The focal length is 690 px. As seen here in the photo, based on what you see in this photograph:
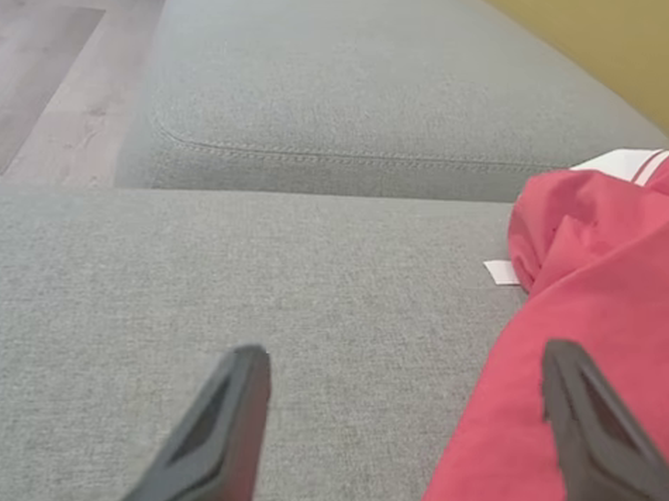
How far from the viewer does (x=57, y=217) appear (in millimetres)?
375

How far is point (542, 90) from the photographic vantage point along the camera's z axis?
72.9 cm

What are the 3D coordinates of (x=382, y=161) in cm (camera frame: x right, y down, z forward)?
(4.2, -7.6, 59.5)

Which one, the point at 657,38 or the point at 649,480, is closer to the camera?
the point at 649,480

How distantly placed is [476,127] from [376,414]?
1.448 feet

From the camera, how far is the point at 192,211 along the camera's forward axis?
39.7 cm

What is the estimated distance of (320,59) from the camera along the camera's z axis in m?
0.706

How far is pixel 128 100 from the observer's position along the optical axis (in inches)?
62.43

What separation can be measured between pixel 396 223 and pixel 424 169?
0.213 m

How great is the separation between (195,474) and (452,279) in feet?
0.869

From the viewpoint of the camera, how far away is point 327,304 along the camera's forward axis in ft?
1.001

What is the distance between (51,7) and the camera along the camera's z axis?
7.270 ft

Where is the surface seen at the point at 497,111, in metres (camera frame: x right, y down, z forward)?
(0.157, -0.133, 0.661)

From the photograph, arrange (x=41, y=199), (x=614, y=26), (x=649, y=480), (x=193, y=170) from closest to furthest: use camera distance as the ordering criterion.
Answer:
(x=649, y=480), (x=41, y=199), (x=193, y=170), (x=614, y=26)

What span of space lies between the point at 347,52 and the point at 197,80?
0.524 feet

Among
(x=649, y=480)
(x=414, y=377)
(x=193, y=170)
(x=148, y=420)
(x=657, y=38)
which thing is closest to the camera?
(x=649, y=480)

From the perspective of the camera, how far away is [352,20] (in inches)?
33.82

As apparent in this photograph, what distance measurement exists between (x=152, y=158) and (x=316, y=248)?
0.291 meters

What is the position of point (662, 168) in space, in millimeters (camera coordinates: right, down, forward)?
(191, -48, 389)

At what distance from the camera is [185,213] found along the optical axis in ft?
1.286

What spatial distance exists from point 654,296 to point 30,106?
1480 mm

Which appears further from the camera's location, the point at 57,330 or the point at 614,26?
the point at 614,26

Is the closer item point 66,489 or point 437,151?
point 66,489
